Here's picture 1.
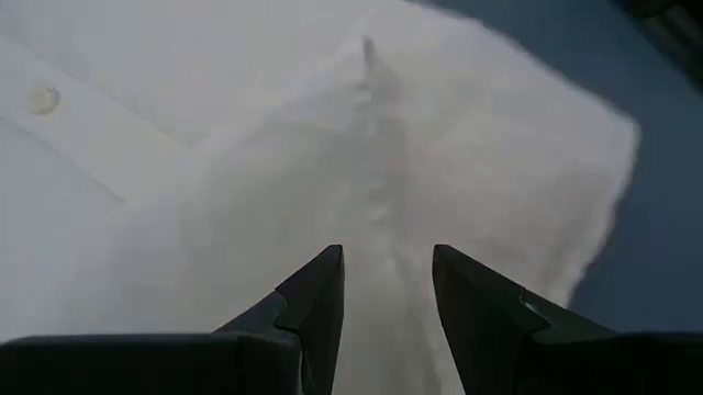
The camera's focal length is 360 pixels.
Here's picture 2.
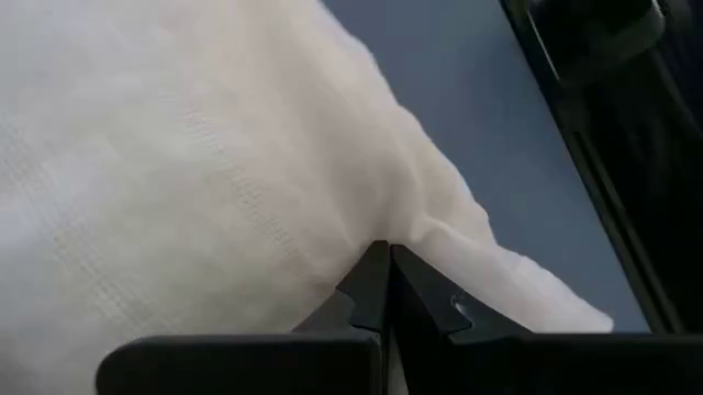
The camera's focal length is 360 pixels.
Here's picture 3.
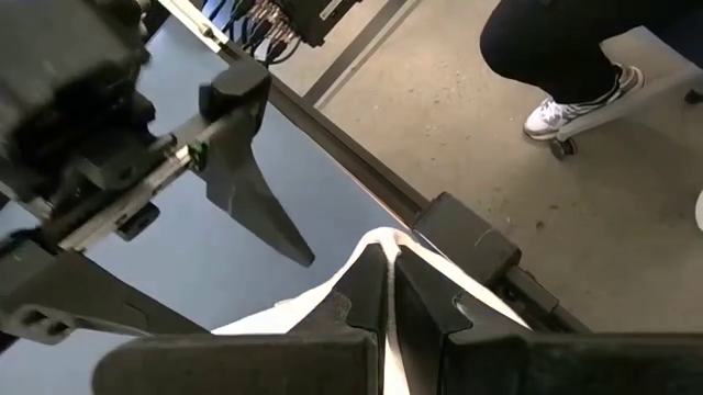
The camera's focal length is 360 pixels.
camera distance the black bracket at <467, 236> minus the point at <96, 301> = 3.5 cm
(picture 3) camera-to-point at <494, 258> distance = 15.4 cm
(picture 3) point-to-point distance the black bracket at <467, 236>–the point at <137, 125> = 15.4 cm
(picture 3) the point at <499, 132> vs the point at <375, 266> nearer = The point at <375, 266>
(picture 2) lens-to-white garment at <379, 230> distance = 10.9 cm
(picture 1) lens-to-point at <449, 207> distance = 16.4 cm
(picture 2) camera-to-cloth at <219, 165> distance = 9.5 cm
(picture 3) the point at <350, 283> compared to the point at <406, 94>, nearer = The point at <350, 283>
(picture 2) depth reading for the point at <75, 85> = 8.9 cm
